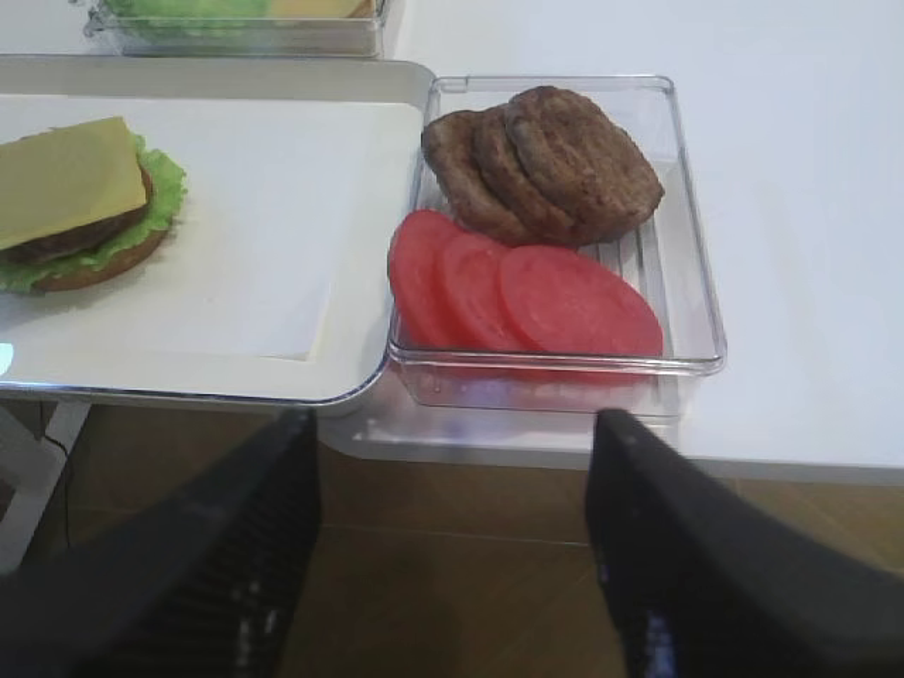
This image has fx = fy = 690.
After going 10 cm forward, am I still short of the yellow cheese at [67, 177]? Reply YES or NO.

YES

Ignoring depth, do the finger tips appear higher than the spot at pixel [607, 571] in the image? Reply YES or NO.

YES.

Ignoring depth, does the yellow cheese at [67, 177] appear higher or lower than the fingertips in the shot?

The yellow cheese at [67, 177] is higher in the shot.

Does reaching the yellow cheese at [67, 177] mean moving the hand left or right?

To reach the yellow cheese at [67, 177], the hand has to go left.

